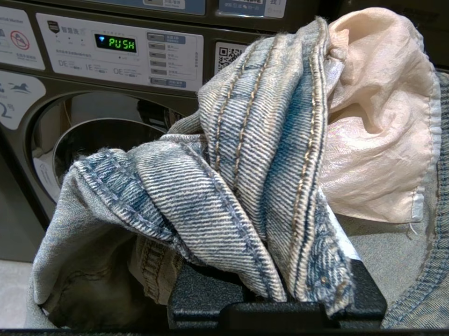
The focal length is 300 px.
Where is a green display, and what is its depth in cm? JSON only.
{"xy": [107, 42], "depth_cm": 51.0}
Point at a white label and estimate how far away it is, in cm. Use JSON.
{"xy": [14, 90], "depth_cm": 60.6}
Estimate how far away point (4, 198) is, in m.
0.911
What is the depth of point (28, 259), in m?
1.167
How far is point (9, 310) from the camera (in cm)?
106.3
